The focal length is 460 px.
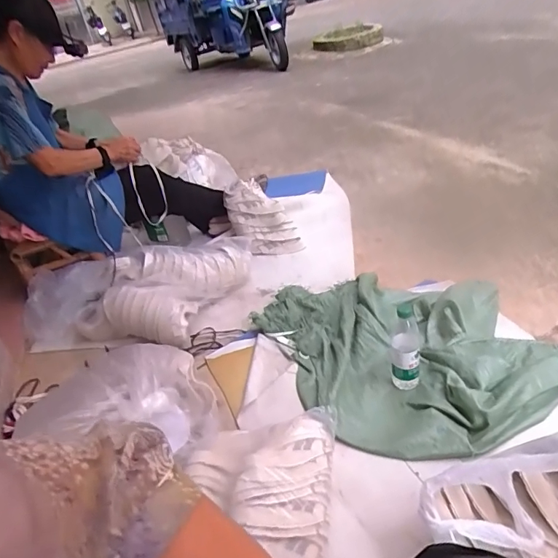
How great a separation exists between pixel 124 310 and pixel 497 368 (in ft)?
3.27

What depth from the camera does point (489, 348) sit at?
3.577ft

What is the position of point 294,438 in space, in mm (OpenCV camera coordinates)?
(29, 296, 849)

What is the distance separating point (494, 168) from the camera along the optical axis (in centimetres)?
213.6

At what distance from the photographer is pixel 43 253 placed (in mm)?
1562

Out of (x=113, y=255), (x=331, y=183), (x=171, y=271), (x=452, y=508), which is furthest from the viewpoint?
(x=331, y=183)

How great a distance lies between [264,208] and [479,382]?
975mm

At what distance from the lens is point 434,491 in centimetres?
69.3

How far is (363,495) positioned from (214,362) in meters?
0.54

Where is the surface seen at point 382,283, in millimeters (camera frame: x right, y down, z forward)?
(331, 15, 1461)

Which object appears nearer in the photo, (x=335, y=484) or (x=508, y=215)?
(x=335, y=484)

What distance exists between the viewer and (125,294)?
135.2 cm

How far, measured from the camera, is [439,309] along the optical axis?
117.9cm

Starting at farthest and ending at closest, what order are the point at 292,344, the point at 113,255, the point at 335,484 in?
the point at 113,255, the point at 292,344, the point at 335,484

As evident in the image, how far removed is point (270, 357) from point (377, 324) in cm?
29.8

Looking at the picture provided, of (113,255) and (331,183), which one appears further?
(331,183)

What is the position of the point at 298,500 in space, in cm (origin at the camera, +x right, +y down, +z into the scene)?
(3.1, 36.0, 74.7)

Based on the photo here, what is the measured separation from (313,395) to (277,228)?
73.9cm

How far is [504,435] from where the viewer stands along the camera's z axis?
941 mm

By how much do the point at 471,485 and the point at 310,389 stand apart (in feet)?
1.52

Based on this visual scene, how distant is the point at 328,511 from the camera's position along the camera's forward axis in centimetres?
76.2

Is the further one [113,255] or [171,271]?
[113,255]

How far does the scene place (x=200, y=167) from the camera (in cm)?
192.7
